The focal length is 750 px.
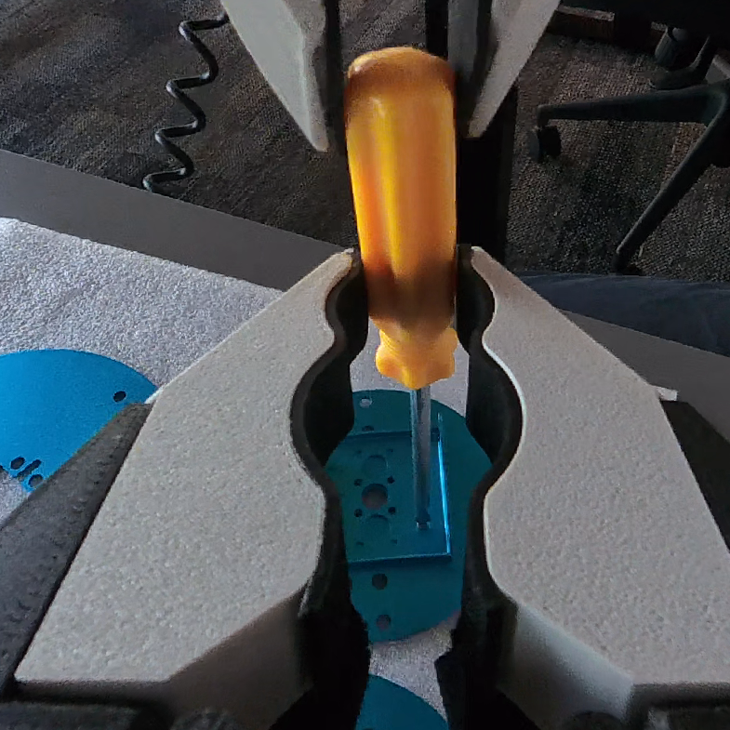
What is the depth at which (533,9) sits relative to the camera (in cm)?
9.6

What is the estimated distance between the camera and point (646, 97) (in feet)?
3.985

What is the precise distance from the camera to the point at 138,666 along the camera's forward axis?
69 mm

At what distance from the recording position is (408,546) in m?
0.217

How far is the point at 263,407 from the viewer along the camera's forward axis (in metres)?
0.096

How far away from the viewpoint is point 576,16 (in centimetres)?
161.9

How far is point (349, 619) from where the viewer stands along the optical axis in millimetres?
205

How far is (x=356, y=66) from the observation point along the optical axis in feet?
0.350

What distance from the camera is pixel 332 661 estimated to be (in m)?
0.200
